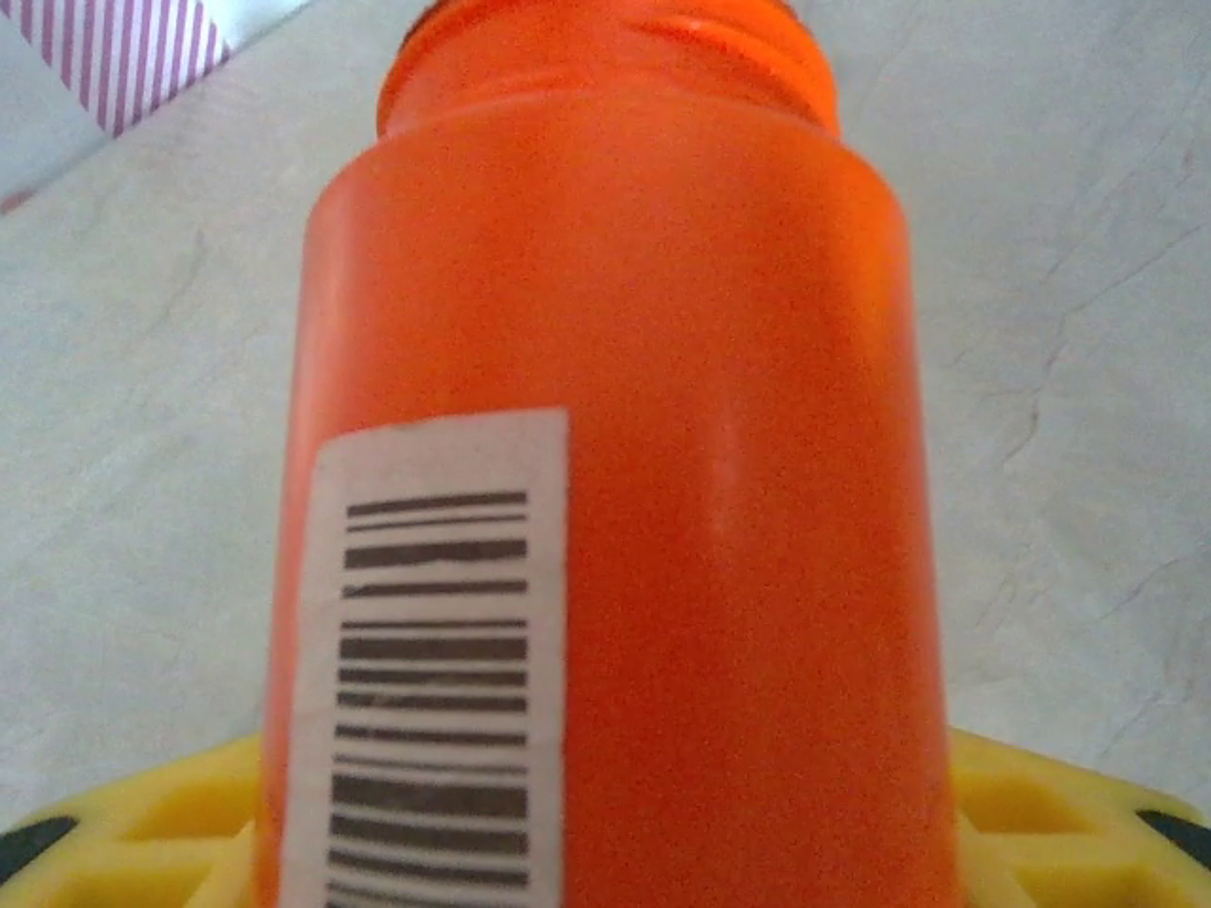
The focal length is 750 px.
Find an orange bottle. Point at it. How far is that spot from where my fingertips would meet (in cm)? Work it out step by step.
Where the fingertips would meet: pixel (601, 737), depth ≈ 9.3 cm
Orange bottle: pixel (625, 473), depth ≈ 4.8 cm
Forward = object depth - fingertip depth = 4.8 - 9.3 = -4.5 cm
Right of the fingertips ≈ 0.1 cm
Down from the fingertips ≈ -3.4 cm
Total distance = √(forward² + right² + down²) = √((-4.5)² + 0.1² + (-3.4)²) = 5.6 cm
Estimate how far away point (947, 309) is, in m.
0.266
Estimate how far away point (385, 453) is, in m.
0.053
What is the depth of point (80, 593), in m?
0.266
